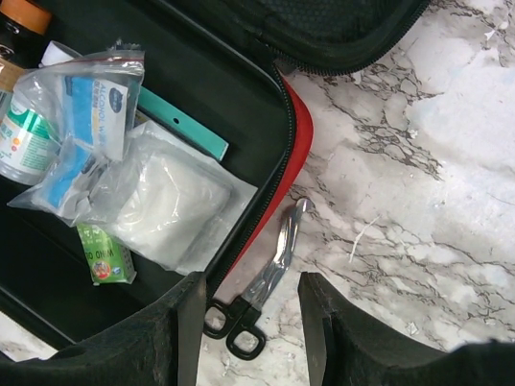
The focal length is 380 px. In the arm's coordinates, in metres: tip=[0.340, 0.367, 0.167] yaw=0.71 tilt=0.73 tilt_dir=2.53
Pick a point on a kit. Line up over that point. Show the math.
Kit: pixel (203, 60)
Spot straight below the gripper: (298, 222)
Gap right in the image ≈ -0.070 m
Gap up in the image ≈ 0.120 m
Image right, in the arm's axes = (cos(yaw), sin(yaw)) = (cos(0.71), sin(0.71)) = (0.758, 0.652)
Image up, in the arm's axes = (-sin(yaw), cos(yaw)) = (-0.652, 0.758)
Move = gap right · image right + gap up · image up = -0.070 · (0.758, 0.652) + 0.120 · (-0.652, 0.758) = (-0.131, 0.045) m
Target = tip + move = (0.340, 0.367) + (-0.131, 0.045) = (0.209, 0.412) m
Distance to move = √((-0.131)² + 0.045²) = 0.139 m
Lined up before moving (within 0.02 m)? 0.139 ≥ 0.02, so no
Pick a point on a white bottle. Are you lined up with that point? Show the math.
White bottle: pixel (22, 153)
Spot straight below the gripper: (298, 222)
Gap right in the image ≈ -0.191 m
Gap up in the image ≈ 0.053 m
Image right, in the arm's axes = (cos(yaw), sin(yaw)) = (cos(0.71), sin(0.71)) = (0.758, 0.652)
Image up, in the arm's axes = (-sin(yaw), cos(yaw)) = (-0.652, 0.758)
Move = gap right · image right + gap up · image up = -0.191 · (0.758, 0.652) + 0.053 · (-0.652, 0.758) = (-0.179, -0.084) m
Target = tip + move = (0.340, 0.367) + (-0.179, -0.084) = (0.161, 0.283) m
Distance to move = √((-0.179)² + (-0.084)²) = 0.198 m
Lined up (within 0.02 m)? 0.198 ≥ 0.02, so no
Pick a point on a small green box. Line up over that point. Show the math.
Small green box: pixel (109, 259)
Spot straight below the gripper: (298, 222)
Gap right in the image ≈ -0.144 m
Gap up in the image ≈ -0.029 m
Image right, in the arm's axes = (cos(yaw), sin(yaw)) = (cos(0.71), sin(0.71)) = (0.758, 0.652)
Image up, in the arm's axes = (-sin(yaw), cos(yaw)) = (-0.652, 0.758)
Move = gap right · image right + gap up · image up = -0.144 · (0.758, 0.652) + (-0.029) · (-0.652, 0.758) = (-0.090, -0.116) m
Target = tip + move = (0.340, 0.367) + (-0.090, -0.116) = (0.250, 0.251) m
Distance to move = √((-0.090)² + (-0.116)²) = 0.147 m
Lined up before moving (within 0.02 m)? 0.147 ≥ 0.02, so no
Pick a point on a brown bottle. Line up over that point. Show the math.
Brown bottle: pixel (1, 53)
Spot straight below the gripper: (298, 222)
Gap right in the image ≈ -0.202 m
Gap up in the image ≈ 0.121 m
Image right, in the arm's axes = (cos(yaw), sin(yaw)) = (cos(0.71), sin(0.71)) = (0.758, 0.652)
Image up, in the arm's axes = (-sin(yaw), cos(yaw)) = (-0.652, 0.758)
Move = gap right · image right + gap up · image up = -0.202 · (0.758, 0.652) + 0.121 · (-0.652, 0.758) = (-0.232, -0.040) m
Target = tip + move = (0.340, 0.367) + (-0.232, -0.040) = (0.108, 0.327) m
Distance to move = √((-0.232)² + (-0.040)²) = 0.235 m
Lined up before moving (within 0.02 m)? 0.235 ≥ 0.02, so no
